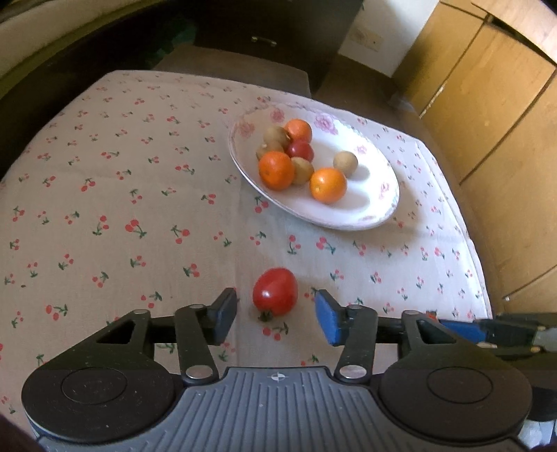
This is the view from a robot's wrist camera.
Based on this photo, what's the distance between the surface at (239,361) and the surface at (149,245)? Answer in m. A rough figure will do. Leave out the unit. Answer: 0.11
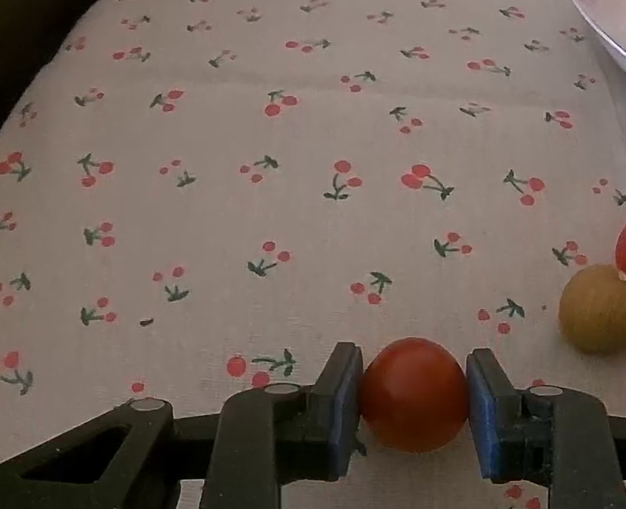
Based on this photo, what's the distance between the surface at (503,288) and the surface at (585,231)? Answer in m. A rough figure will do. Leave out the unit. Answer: 0.04
